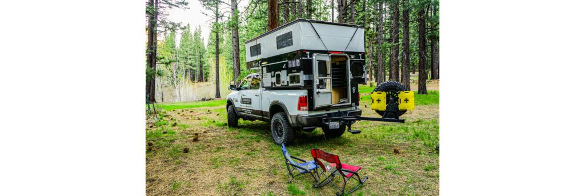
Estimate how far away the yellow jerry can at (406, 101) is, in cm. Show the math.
Endpoints: (406, 90), (406, 110)
Actual size ≈ 26.2 cm
Size in pixels = 110 − 90 = 20 px
Focal length ≈ 280 px
Distance from the camera = focal length × actual size / size in pixels = 280 × 26.2 / 20 = 366.8 cm
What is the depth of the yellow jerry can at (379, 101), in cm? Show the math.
Endpoints: (378, 91), (378, 110)
Actual size ≈ 27.4 cm
Size in pixels = 110 − 91 = 19 px
Distance from the camera = focal length × actual size / size in pixels = 280 × 27.4 / 19 = 403.8 cm
